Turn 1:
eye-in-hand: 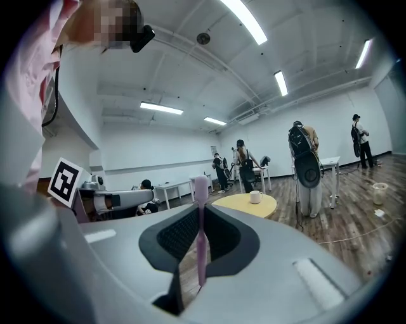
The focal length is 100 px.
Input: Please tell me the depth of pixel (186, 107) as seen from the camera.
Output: 3.14 m.
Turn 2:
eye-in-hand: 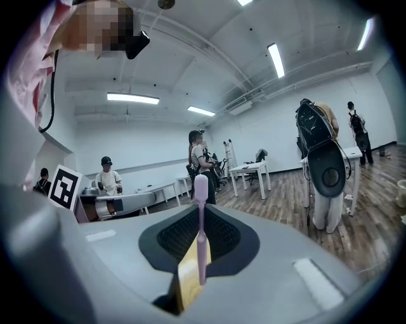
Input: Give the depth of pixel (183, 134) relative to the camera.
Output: 3.99 m.
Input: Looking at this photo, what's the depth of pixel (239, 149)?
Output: 4.00 m.
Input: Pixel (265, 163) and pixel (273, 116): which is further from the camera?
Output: Pixel (273, 116).
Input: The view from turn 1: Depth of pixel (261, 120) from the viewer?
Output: 3.68 m.
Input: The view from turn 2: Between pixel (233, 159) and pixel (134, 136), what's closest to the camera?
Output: Pixel (134, 136).
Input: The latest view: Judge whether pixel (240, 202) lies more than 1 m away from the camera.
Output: Yep.
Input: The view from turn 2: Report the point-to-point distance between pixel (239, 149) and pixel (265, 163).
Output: 2.05 m.
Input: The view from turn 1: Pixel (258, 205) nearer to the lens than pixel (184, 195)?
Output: Yep.
